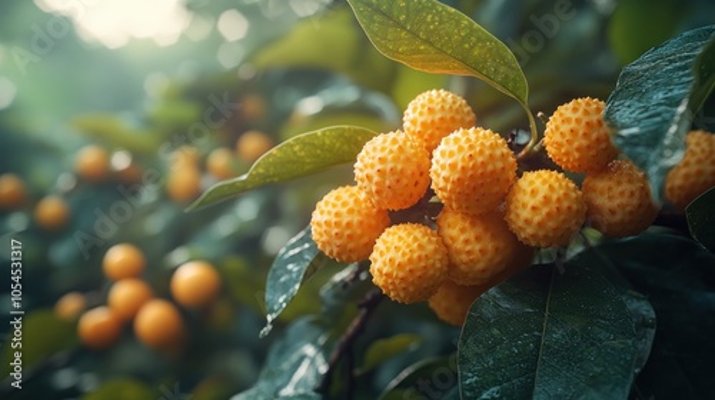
1. how far away is the surface at (617, 266) from the green leaf near (293, 160)
I need it in centimetres.
They're about 10.4 centimeters apart.
2. Give the 3D distance separating the surface at (325, 149) and the surface at (618, 170). I need it in centimetres.
Straight line: 8.2 centimeters.
3. What's the z-distance of the green leaf near (293, 160) from the camera? I need it in centimetres.
27.7 centimeters or so.
4. How far into the scene is the surface at (325, 149), counting from the camera? I need it in centimetres.
Its depth is about 27.7 centimeters.
5. Give the depth of the surface at (618, 170) relative to the camera. I need it in centimetres.
Somewhere near 24.5 centimeters.
